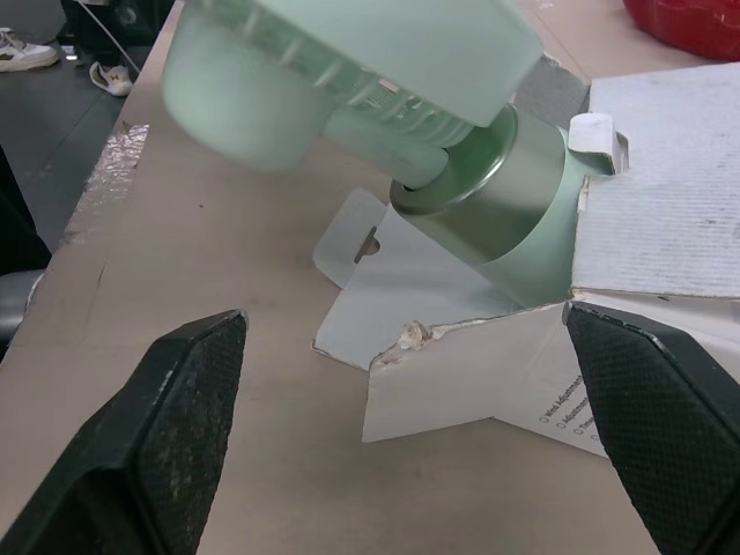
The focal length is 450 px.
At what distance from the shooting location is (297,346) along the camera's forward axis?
21.2 cm

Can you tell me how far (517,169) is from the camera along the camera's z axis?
14.8cm

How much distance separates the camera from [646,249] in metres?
0.13

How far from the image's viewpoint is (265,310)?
224 millimetres

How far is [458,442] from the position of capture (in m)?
0.18

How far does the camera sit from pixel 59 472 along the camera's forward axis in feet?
0.18

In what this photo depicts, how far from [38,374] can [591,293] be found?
8.67 inches

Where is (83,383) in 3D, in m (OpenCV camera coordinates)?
(-0.123, 0.045, 0.194)

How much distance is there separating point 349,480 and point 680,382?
0.14m

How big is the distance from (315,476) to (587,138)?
0.16 meters

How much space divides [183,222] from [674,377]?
0.824ft

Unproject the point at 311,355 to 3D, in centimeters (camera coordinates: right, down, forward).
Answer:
(-2.7, 3.5, 20.9)

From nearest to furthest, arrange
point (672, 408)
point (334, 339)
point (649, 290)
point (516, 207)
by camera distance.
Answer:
point (672, 408)
point (649, 290)
point (516, 207)
point (334, 339)

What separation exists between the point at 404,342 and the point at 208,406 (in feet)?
0.18

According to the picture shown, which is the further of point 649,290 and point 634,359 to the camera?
point 649,290

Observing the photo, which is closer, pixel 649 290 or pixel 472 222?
pixel 649 290

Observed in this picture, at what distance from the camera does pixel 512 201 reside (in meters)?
0.15

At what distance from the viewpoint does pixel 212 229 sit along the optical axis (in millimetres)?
258

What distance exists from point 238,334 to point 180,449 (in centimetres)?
3.3

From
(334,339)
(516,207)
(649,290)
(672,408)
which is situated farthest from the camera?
(334,339)

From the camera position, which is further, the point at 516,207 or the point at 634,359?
the point at 516,207

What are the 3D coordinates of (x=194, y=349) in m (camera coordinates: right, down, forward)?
(-0.028, 0.011, 0.074)

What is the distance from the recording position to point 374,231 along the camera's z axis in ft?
0.87
